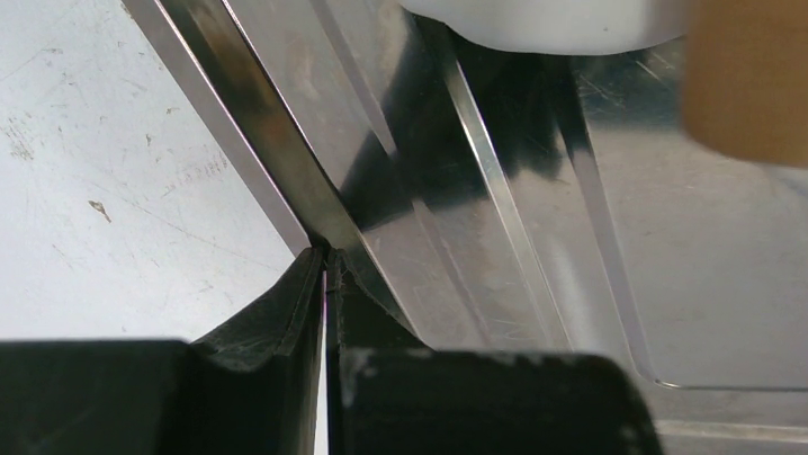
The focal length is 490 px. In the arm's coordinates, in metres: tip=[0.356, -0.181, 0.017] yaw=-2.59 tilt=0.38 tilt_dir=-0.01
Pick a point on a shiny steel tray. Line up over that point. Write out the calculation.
Shiny steel tray: at (544, 229)
Spot straight below the gripper: (336, 239)
Offset right in the picture ≈ 0.058 m
Offset up in the picture ≈ 0.021 m
Picture right, in the arm's axes = (cos(yaw), sin(yaw)) = (cos(-2.59), sin(-2.59)) = (-0.852, -0.524)
Picture up, in the arm's axes = (-sin(yaw), cos(yaw)) = (0.524, -0.852)
Move = offset right × picture right + offset up × picture up = 0.058 × (-0.852, -0.524) + 0.021 × (0.524, -0.852) = (-0.038, -0.048) m
Goal = tip + move = (0.356, -0.181) + (-0.038, -0.048) = (0.318, -0.229) m
Length of the move = √((-0.038)² + (-0.048)²) = 0.061 m
Lined up before the move (within 0.02 m)? 0.061 ≥ 0.02, so no
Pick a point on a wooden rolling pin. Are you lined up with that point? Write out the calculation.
Wooden rolling pin: at (752, 110)
Spot straight below the gripper: (336, 239)
Offset right in the picture ≈ 0.071 m
Offset up in the picture ≈ 0.077 m
Picture right, in the arm's axes = (cos(yaw), sin(yaw)) = (cos(-2.59), sin(-2.59)) = (-0.852, -0.524)
Picture up, in the arm's axes = (-sin(yaw), cos(yaw)) = (0.524, -0.852)
Move = offset right × picture right + offset up × picture up = 0.071 × (-0.852, -0.524) + 0.077 × (0.524, -0.852) = (-0.020, -0.103) m
Goal = tip + move = (0.356, -0.181) + (-0.020, -0.103) = (0.336, -0.284) m
Length of the move = √((-0.020)² + (-0.103)²) = 0.105 m
Lined up (within 0.02 m)? 0.105 ≥ 0.02, so no
